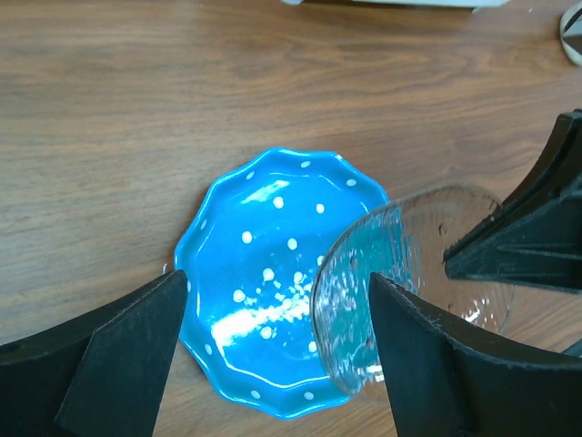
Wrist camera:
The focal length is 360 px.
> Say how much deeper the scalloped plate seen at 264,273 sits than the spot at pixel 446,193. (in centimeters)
The depth of the scalloped plate seen at 264,273 exceeds that of the spot at pixel 446,193 by 4.7 cm.
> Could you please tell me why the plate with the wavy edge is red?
The plate with the wavy edge is actually blue, not red.
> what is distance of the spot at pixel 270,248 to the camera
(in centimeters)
The camera is separated from the spot at pixel 270,248 by 26.5 cm.
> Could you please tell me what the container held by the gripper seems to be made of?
It seems to be made of clear plastic or glass.
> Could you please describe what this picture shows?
Dark gripper fingers are holding a clear, cup-like container over a shiny blue plate with white dots and a wavy rim, on a brown wood-grain surface.
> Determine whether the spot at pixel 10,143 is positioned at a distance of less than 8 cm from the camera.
no
